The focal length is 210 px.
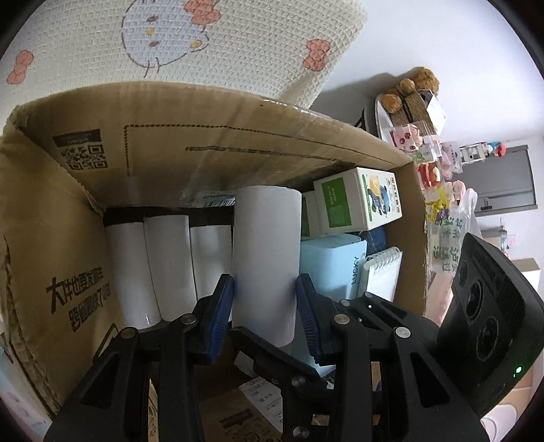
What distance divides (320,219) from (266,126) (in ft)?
0.377

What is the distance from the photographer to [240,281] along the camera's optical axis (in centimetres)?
11.7

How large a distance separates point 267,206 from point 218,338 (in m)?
0.069

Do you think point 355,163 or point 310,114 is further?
point 355,163

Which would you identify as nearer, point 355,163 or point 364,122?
point 355,163

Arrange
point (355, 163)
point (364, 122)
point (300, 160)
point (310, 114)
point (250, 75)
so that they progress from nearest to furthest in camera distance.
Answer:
point (310, 114) → point (300, 160) → point (355, 163) → point (250, 75) → point (364, 122)

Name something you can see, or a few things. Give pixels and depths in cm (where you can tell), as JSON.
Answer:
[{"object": "cream knitted basket", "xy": [211, 51], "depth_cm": 18.8}, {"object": "white paper roll", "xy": [267, 258], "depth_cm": 11.0}, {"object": "cardboard box", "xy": [61, 210]}]

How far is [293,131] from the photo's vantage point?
94 millimetres

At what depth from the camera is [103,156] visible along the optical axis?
2.62 inches

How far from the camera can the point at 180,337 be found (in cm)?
6.7

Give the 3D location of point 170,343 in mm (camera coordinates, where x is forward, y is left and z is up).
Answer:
(63, 36, -43)

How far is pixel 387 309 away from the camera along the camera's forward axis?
0.425ft

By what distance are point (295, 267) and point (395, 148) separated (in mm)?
133

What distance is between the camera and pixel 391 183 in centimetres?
18.1

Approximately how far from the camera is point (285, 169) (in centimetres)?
14.3

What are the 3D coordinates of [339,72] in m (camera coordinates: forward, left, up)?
(0.444, -0.201, 0.430)

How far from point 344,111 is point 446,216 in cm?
52.1

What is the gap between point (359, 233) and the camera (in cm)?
18.0
